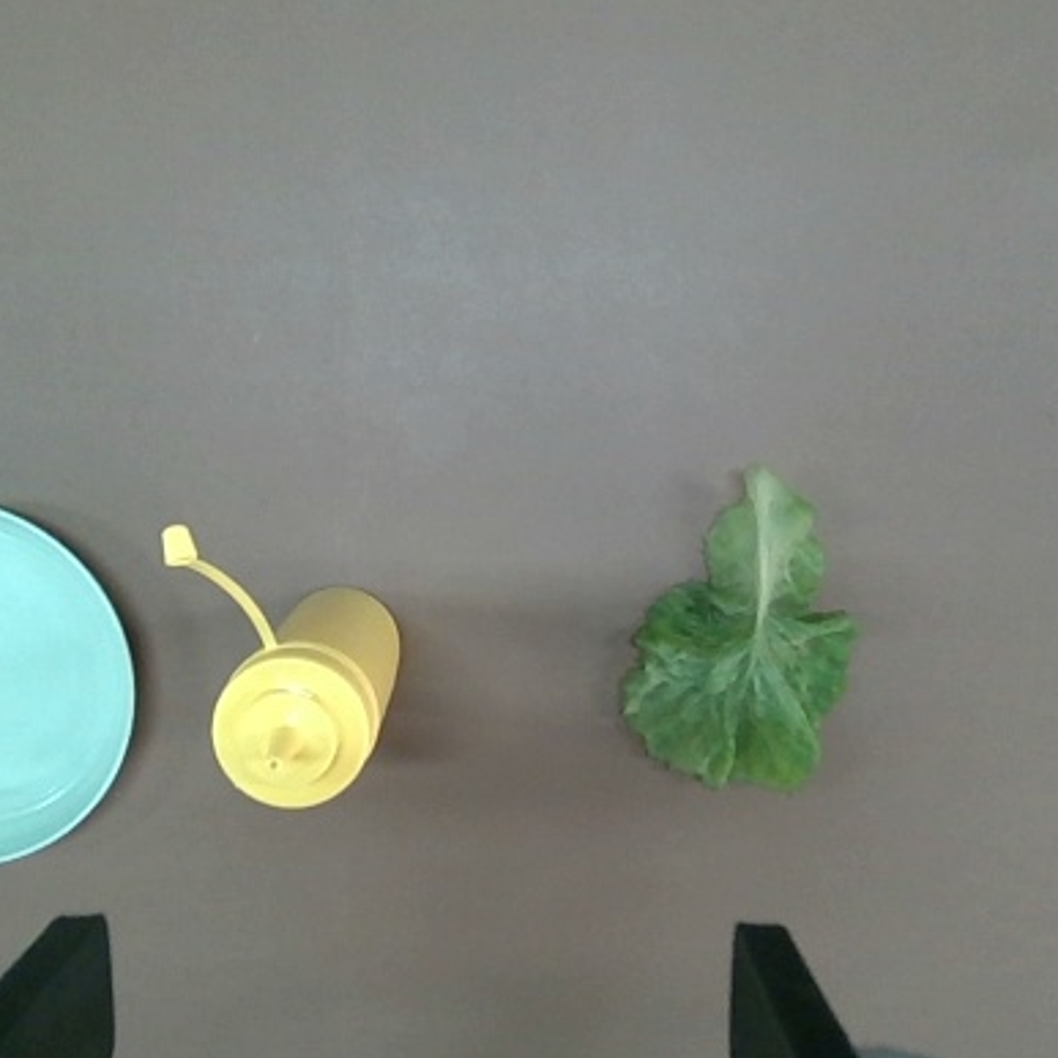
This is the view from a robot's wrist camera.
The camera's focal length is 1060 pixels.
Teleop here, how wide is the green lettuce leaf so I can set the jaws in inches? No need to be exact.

My estimate is 4 in.

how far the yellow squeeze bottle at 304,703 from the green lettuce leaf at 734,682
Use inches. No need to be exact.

10 in or so.

